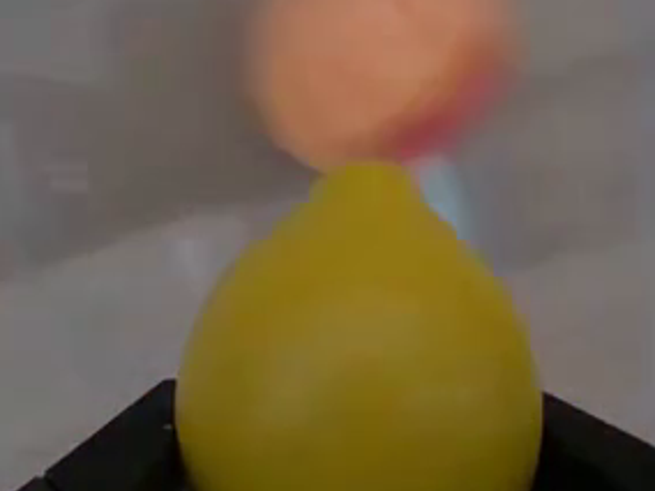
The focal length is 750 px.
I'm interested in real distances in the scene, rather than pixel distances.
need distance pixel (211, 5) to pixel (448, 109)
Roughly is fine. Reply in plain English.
Around 6 cm.

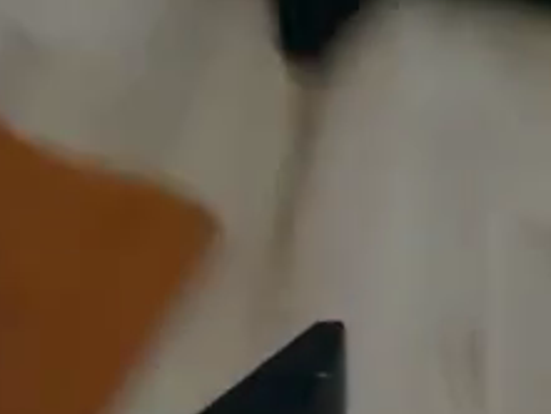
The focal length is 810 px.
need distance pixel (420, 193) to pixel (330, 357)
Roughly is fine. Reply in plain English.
Around 28 cm.

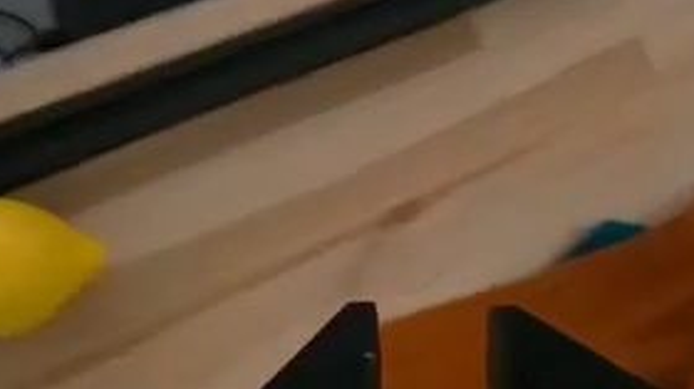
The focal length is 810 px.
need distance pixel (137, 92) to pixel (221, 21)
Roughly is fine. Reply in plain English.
Around 4 cm.

